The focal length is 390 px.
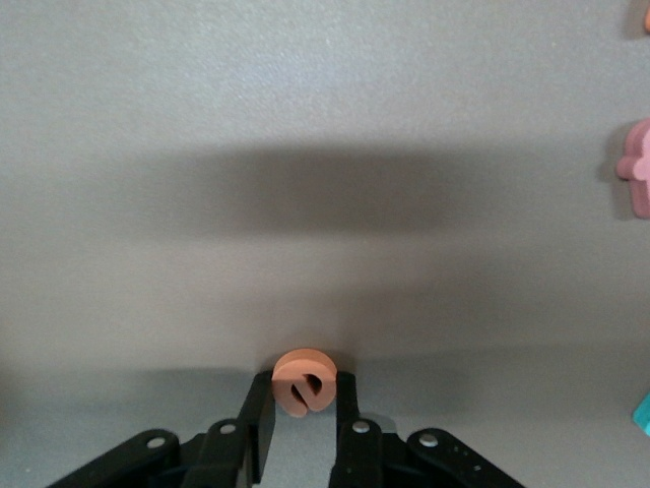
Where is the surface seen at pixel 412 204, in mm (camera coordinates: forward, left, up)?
(133, -29, 15)

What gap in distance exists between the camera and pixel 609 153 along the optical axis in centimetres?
12.8

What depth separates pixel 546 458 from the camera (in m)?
0.17

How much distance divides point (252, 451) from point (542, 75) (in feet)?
0.49

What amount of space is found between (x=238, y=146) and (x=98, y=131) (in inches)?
1.77

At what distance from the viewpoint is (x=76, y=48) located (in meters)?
0.12

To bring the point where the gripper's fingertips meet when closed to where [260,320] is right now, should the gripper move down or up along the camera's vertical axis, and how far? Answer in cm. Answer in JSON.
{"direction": "up", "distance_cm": 3.5}

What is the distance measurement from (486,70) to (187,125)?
0.10 meters

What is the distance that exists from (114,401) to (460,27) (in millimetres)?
183

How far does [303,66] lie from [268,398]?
0.11 m

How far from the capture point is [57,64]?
0.12 metres

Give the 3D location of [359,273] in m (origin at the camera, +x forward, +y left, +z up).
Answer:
(0.141, -0.011, -0.009)

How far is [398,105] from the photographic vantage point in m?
0.12

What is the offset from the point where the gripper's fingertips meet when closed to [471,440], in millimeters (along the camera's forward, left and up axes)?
(0, -71, -19)

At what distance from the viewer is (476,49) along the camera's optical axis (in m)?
0.12

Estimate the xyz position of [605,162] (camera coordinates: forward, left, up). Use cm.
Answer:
(12.9, -9.2, 2.8)

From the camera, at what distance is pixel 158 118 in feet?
0.41

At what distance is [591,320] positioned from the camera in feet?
0.48

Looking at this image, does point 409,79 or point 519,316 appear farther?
point 519,316

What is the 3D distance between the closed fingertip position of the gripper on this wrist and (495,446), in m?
0.08

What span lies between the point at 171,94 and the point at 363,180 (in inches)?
2.60

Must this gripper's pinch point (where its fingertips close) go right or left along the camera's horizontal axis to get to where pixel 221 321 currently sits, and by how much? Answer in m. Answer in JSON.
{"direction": "left", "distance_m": 0.029}

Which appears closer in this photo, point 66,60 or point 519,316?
point 66,60

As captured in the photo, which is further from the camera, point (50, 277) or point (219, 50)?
point (50, 277)

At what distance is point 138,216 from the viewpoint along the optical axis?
13.3cm
